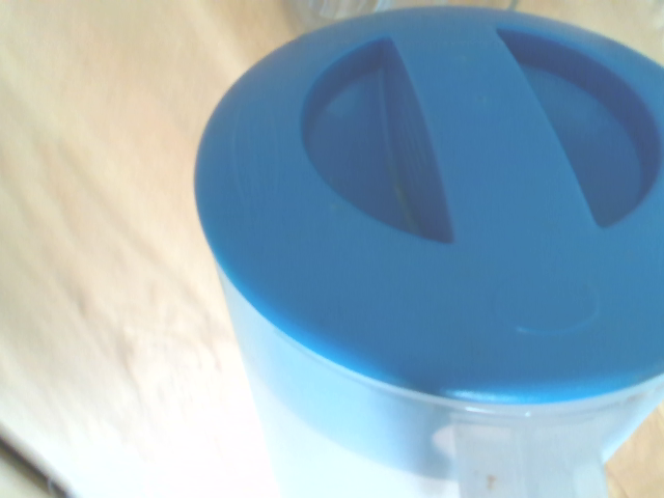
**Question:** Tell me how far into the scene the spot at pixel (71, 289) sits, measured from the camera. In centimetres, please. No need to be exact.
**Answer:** 39cm

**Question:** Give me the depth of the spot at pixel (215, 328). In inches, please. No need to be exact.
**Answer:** 16in

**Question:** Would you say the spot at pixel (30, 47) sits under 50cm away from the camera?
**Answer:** yes

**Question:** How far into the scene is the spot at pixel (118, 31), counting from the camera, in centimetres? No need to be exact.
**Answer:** 34cm

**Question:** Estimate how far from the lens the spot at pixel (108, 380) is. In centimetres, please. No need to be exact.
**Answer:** 42cm

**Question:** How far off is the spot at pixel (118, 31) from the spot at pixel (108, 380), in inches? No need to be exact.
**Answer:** 9in

